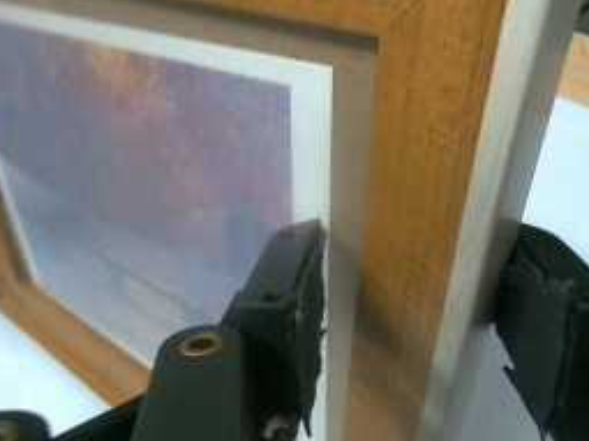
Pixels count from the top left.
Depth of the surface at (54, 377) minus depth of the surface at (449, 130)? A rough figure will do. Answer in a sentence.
The surface at (54, 377) sits 192 millimeters further back.

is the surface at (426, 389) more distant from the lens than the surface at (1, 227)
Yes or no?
No

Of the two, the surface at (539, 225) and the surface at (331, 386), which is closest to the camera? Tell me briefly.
Should be the surface at (331, 386).

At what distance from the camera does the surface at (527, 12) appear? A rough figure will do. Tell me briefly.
Depth: 57 millimeters.

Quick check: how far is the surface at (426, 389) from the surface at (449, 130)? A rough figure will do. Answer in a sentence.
It's about 46 millimeters.

